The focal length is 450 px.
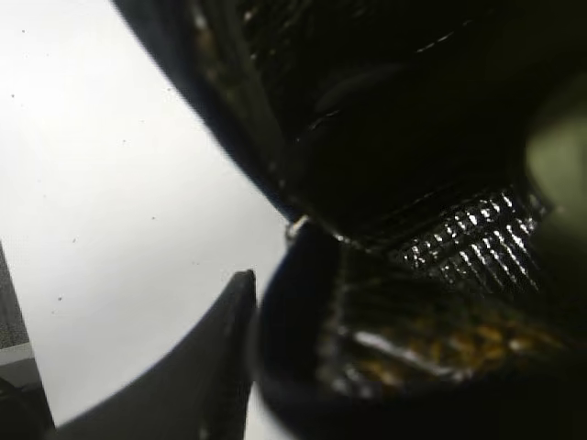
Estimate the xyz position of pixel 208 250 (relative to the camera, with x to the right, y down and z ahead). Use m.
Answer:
(-0.038, 0.021, 0.195)

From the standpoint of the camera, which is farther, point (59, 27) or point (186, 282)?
point (59, 27)

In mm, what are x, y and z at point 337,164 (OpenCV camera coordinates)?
(17, -16, 190)

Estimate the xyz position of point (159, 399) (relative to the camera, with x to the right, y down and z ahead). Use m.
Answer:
(-0.020, 0.028, 0.065)

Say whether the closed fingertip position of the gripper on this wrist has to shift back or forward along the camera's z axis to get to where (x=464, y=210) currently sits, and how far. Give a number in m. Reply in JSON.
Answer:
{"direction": "forward", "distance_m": 0.056}

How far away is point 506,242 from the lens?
0.170 meters

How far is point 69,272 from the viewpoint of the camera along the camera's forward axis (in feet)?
0.669

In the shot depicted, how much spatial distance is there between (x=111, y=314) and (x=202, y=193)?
6.4 centimetres

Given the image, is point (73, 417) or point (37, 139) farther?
point (37, 139)

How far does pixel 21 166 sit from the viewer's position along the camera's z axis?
232 mm

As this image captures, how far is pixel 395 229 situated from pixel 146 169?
0.120 m

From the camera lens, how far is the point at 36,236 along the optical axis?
21.4 centimetres

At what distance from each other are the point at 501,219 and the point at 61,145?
8.24 inches

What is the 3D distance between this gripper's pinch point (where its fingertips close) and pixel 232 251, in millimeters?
76

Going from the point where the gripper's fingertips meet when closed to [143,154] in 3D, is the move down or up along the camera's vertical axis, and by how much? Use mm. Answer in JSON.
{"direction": "up", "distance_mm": 49}

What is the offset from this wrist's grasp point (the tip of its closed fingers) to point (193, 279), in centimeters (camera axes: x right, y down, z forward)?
(-4.2, 0.7, 7.1)

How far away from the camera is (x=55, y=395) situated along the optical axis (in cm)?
18.5

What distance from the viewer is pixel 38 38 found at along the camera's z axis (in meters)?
0.263

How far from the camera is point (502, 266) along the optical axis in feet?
0.548

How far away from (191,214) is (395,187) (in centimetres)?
9.1

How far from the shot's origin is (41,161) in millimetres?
230

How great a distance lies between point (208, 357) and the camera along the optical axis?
3.05 inches

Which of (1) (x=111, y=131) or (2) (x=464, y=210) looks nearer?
(2) (x=464, y=210)

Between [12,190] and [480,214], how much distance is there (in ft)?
0.721

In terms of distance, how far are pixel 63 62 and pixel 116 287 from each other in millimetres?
137
